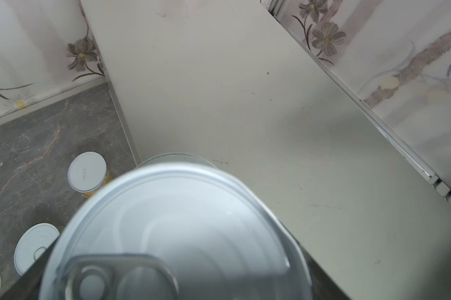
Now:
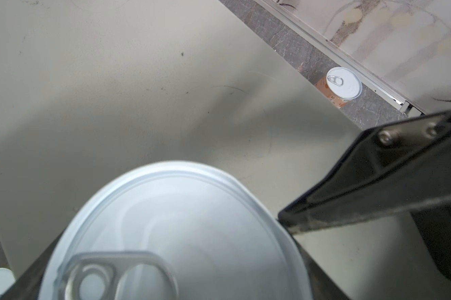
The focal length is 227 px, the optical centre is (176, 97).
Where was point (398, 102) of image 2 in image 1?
[427, 174]
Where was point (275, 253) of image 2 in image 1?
moved
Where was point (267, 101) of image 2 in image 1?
[330, 119]
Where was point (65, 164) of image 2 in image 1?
[184, 127]
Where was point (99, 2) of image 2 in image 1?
[208, 25]
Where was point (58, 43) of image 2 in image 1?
[179, 46]
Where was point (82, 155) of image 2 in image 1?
[196, 124]
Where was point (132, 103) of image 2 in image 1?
[231, 98]
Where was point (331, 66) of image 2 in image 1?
hidden
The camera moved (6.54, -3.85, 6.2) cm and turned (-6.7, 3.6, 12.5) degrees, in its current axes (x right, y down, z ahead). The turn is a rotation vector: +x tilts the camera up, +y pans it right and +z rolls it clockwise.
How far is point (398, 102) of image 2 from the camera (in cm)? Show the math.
Match in image 1: (427, 174)
Lens distortion: small, but non-square pixels can throw off triangulation
Estimated depth ≈ 57.8 cm
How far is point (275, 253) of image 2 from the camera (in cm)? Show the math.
Match in image 1: it moved, so can't triangulate
Estimated depth ≈ 7.0 cm
